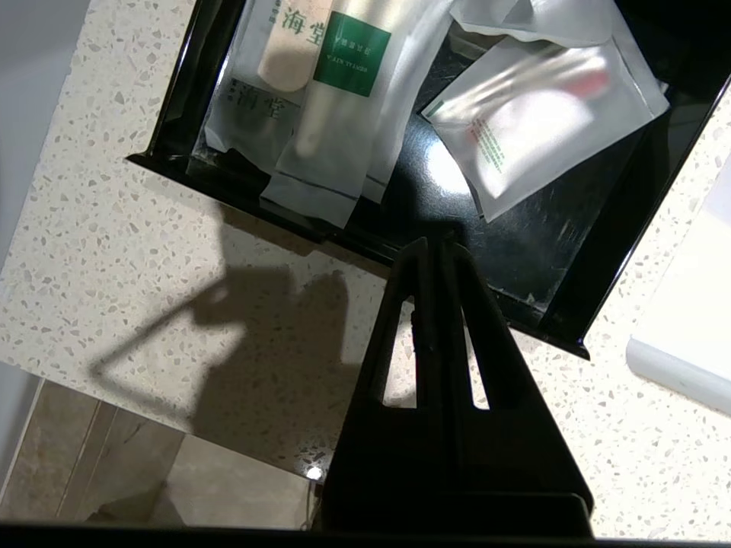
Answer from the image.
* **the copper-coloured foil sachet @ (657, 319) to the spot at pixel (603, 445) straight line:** Not in the image
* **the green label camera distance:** 210 millimetres
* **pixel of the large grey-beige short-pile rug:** Not in view
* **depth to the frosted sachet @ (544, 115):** 221 millimetres
